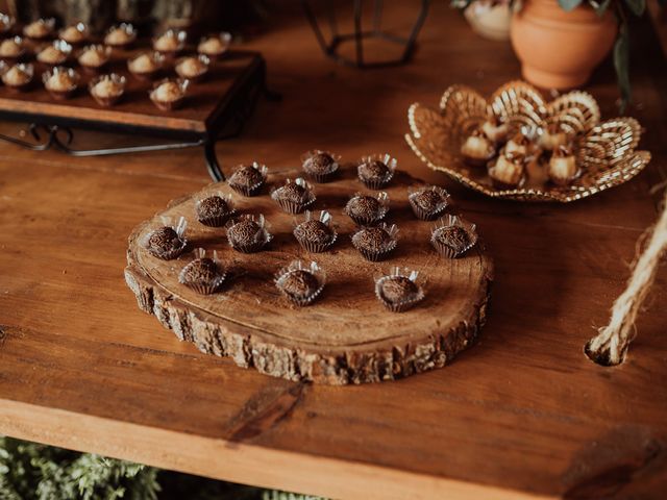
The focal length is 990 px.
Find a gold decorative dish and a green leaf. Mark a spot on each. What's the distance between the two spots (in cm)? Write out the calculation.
Gold decorative dish: pixel (528, 117), depth ≈ 109.8 cm
Green leaf: pixel (622, 65), depth ≈ 108.8 cm
Difference across the image ≈ 11.6 cm
Depth difference = 109.8 − 108.8 = 1.0 cm
Straight-line distance = √(difference across the image² + depth difference²) = √(11.6² + 1.0²) = 11.6 cm
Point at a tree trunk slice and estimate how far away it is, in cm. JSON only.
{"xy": [341, 306], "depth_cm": 81.3}
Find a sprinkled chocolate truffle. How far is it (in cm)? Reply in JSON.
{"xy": [398, 290], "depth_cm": 80.2}
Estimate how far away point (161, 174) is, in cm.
106.2
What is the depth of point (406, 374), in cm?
80.6
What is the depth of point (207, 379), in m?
0.81
